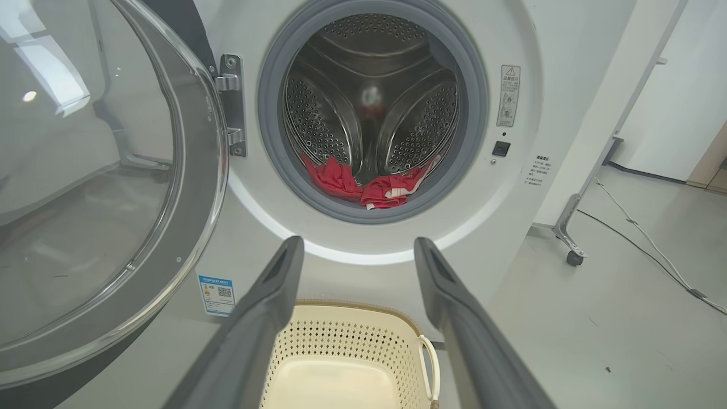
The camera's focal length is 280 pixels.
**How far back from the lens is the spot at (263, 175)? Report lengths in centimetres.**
approx. 44.0cm

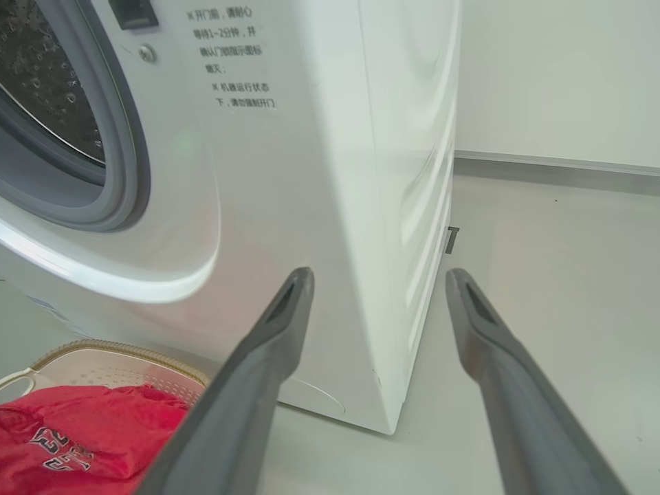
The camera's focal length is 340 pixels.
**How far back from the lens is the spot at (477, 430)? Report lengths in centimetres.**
approx. 40.8cm

